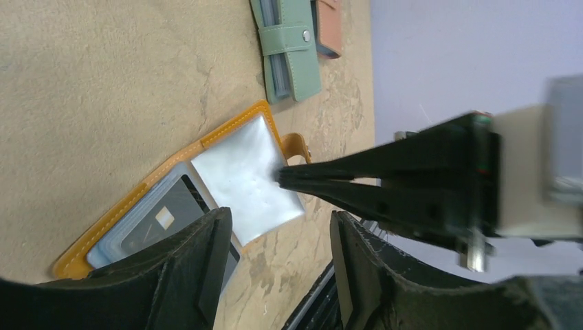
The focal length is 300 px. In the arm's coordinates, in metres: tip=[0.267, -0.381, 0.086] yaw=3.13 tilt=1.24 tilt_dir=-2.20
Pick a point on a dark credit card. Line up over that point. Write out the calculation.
Dark credit card: at (168, 214)
Going straight down, the gripper lands at: (188, 207)
Gap right in the image ≈ -0.015 m
Gap up in the image ≈ -0.003 m
Image right, in the arm's axes = (cos(yaw), sin(yaw)) = (cos(3.13), sin(3.13)) = (-1.000, 0.012)
Image up, in the arm's axes = (-sin(yaw), cos(yaw)) = (-0.012, -1.000)
Move = gap right × image right + gap up × image up = -0.015 × (-1.000, 0.012) + (-0.003) × (-0.012, -1.000) = (0.015, 0.003) m
Goal = tip + move = (0.267, -0.381) + (0.015, 0.003) = (0.282, -0.378) m
Distance to move = √(0.015² + 0.003²) = 0.015 m
Already lined up (within 0.02 m)? 0.015 < 0.02, so yes
